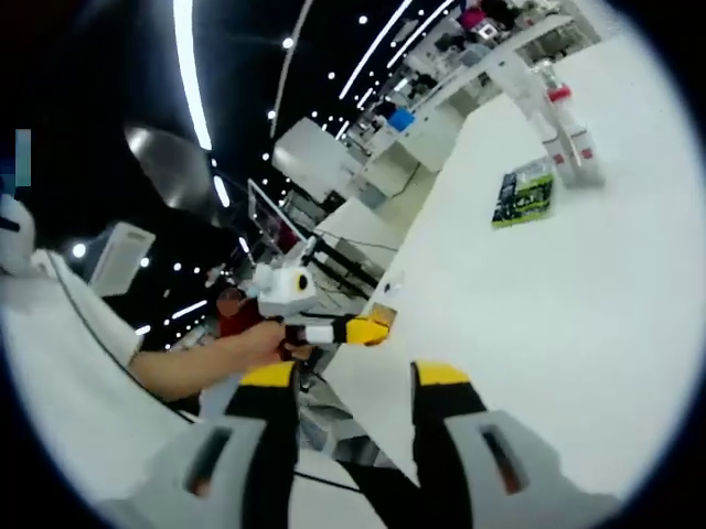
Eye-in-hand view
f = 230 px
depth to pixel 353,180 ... 164.5 inches
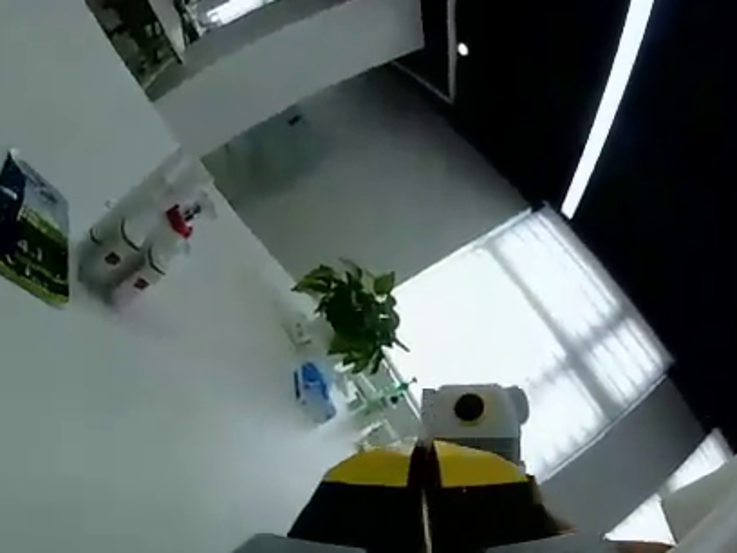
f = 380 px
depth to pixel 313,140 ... 131.2 inches
